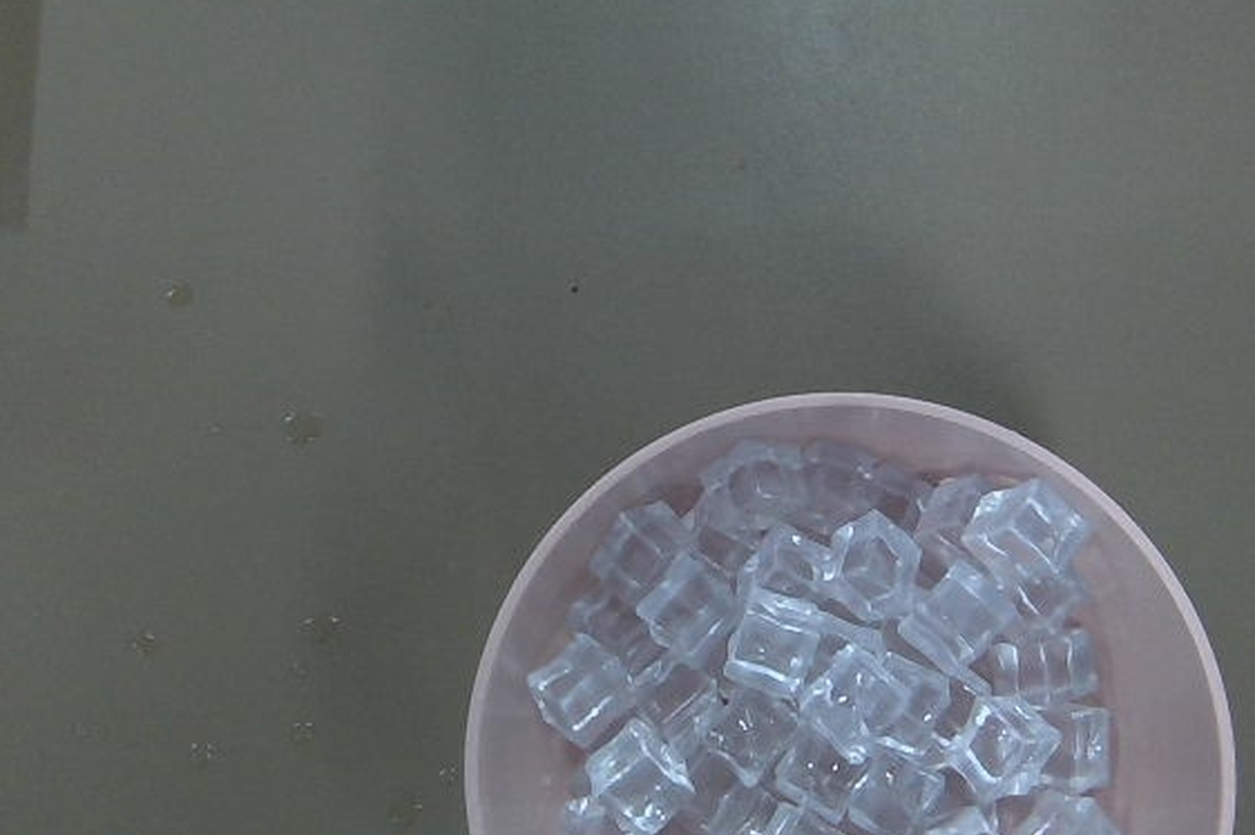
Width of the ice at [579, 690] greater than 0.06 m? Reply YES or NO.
NO
